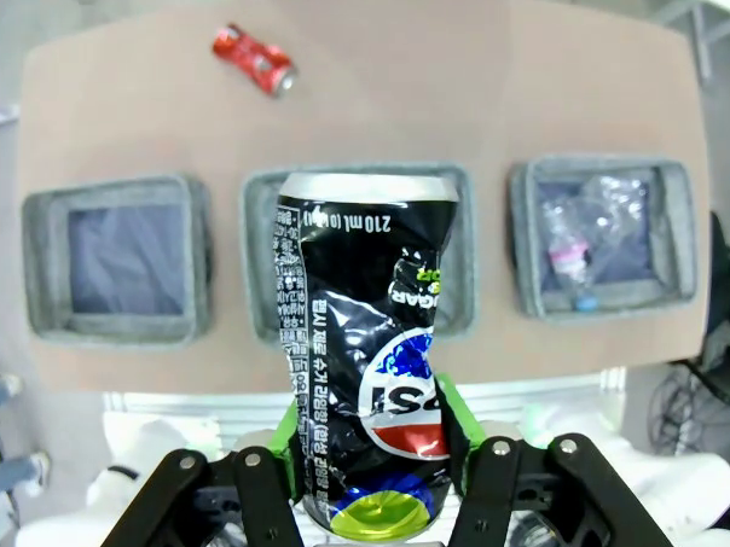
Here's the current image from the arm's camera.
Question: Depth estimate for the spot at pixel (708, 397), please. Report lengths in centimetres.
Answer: 161.2

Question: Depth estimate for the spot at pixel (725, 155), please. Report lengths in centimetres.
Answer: 151.0

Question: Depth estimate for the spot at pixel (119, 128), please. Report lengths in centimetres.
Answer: 57.5

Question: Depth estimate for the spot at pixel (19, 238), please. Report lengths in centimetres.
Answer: 50.2

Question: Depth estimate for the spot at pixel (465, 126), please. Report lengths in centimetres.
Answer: 59.3

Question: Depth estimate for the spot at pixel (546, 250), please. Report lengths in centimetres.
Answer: 57.2

